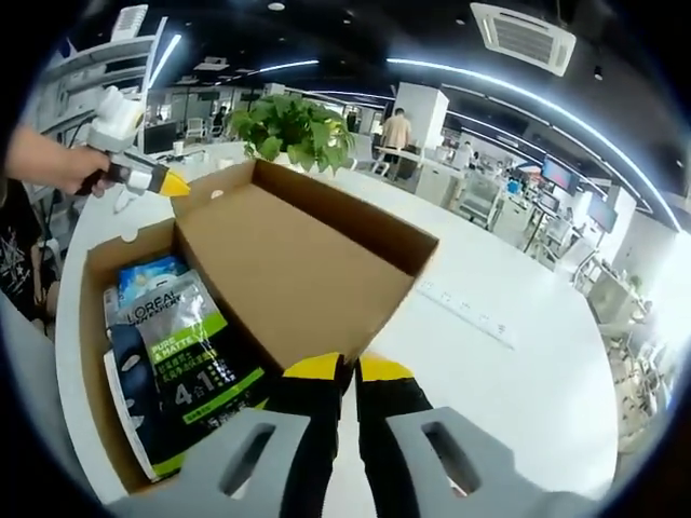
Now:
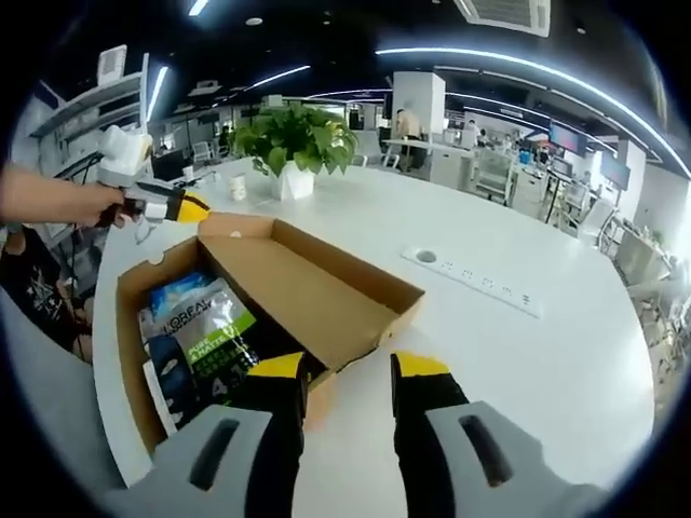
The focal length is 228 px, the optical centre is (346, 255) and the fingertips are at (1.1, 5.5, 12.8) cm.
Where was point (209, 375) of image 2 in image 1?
[172, 380]
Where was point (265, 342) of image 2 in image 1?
[233, 352]
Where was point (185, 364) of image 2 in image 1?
[147, 362]
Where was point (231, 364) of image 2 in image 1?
[197, 370]
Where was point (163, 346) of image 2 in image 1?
[126, 338]
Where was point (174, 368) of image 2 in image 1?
[135, 365]
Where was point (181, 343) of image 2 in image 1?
[145, 338]
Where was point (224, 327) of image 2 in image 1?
[192, 326]
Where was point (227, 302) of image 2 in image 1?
[197, 298]
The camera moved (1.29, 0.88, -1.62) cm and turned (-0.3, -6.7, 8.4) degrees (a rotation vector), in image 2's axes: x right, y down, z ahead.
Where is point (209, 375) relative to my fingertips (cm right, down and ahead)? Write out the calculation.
Match in image 1: (172, 380)
Lens distortion: too large to triangulate
Depth: about 13.8 cm
Right of the camera: about -10.9 cm
Down from the camera: about 9.6 cm
From the fingertips = (right, down, depth) - fingertips = (-10.9, 9.6, 13.8) - (1.1, 5.5, 12.8) = (-12.0, 4.1, 1.0) cm
Between the fingers? no
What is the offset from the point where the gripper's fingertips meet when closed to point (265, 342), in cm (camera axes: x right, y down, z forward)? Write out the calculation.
Match in image 1: (233, 352)
Lens distortion: too large to triangulate
Depth: about 16.9 cm
Right of the camera: about -6.7 cm
Down from the camera: about 7.2 cm
From the fingertips = (right, down, depth) - fingertips = (-6.7, 7.2, 16.9) - (1.1, 5.5, 12.8) = (-7.8, 1.7, 4.1) cm
Between the fingers? no
